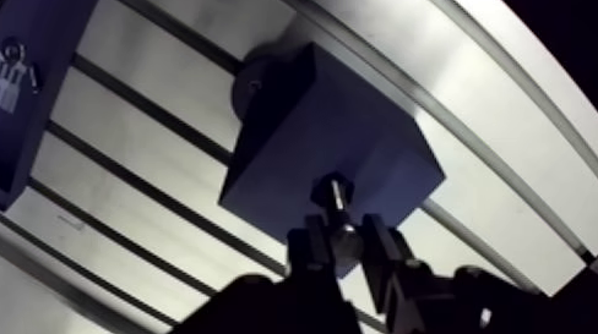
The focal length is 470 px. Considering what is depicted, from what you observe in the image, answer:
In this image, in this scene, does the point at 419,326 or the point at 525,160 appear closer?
the point at 419,326

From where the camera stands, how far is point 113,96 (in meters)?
0.261

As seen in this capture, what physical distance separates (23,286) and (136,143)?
0.171 meters

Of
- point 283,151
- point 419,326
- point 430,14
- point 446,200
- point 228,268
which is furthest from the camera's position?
point 228,268

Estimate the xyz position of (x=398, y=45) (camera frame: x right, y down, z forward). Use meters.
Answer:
(0.055, -0.066, 0.246)

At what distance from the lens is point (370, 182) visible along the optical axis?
0.206 meters

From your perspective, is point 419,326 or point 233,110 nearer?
point 419,326

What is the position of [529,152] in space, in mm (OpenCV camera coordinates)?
(148, -11, 275)

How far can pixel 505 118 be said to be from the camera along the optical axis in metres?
0.264

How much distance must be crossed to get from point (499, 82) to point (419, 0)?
0.224 ft

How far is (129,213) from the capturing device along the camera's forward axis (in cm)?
29.9

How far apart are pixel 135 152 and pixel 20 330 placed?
0.741 ft

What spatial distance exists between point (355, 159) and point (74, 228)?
0.217 m

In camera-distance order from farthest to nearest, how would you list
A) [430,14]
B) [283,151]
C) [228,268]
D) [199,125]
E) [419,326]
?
[228,268] → [199,125] → [430,14] → [283,151] → [419,326]

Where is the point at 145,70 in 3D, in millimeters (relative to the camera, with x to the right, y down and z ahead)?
(-87, -56, 254)

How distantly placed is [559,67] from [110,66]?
10.44 inches

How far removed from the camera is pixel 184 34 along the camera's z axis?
25.0 cm

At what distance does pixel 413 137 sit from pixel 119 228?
205mm

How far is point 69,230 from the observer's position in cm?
30.8

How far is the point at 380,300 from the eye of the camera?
14.8cm

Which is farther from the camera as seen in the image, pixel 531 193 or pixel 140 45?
pixel 531 193

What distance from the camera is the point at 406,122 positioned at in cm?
23.4

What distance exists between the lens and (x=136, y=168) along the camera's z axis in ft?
0.929
